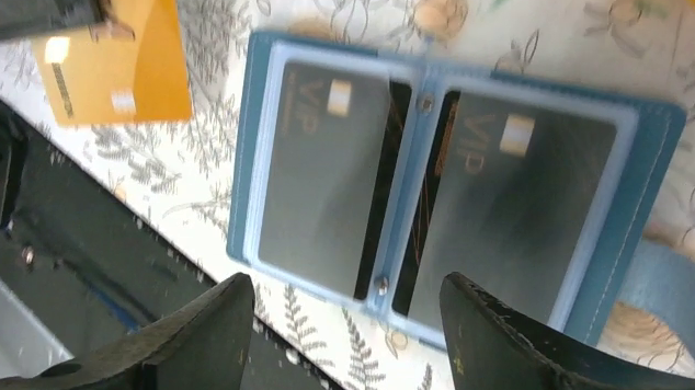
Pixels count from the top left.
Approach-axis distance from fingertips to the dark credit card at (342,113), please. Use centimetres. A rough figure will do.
6
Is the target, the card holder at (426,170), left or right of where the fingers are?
right
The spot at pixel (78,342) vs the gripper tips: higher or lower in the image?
lower
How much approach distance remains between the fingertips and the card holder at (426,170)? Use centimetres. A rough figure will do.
4
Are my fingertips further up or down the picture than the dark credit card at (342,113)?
down
